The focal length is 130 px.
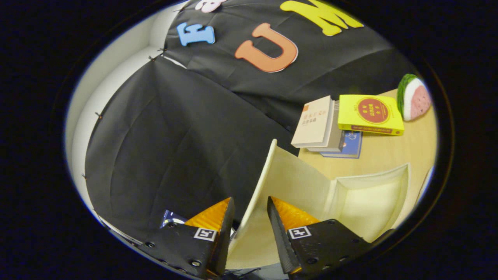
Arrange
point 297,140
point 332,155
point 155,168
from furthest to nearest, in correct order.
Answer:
point 155,168, point 297,140, point 332,155

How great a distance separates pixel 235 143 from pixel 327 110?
0.624m

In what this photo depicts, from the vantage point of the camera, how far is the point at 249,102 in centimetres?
92.8

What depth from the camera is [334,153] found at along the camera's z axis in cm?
41.7

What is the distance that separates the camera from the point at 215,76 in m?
0.813

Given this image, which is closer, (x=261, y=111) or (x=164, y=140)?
(x=164, y=140)

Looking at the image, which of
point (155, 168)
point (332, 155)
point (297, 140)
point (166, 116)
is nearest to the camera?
point (332, 155)

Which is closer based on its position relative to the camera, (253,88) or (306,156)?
(306,156)

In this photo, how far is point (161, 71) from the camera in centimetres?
70.4

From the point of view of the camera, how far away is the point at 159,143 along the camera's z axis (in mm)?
695

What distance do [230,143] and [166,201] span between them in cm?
69.3

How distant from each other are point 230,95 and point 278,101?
0.355m

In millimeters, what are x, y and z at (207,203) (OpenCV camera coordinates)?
(-320, 494, 756)

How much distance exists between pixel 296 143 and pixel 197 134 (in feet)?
2.076

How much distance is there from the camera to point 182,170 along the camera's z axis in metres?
0.735

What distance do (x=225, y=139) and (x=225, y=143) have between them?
0.031 m

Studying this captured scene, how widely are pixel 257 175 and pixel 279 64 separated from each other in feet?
2.769

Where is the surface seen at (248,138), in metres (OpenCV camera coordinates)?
(-0.031, -0.038, 0.885)

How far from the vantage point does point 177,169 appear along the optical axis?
0.723m

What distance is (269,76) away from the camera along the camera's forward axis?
66.4 centimetres

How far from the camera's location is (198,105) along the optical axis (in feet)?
2.644

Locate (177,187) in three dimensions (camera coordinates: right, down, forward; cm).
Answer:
(-51.4, 34.9, 69.7)

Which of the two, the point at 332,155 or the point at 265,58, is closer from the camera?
the point at 332,155
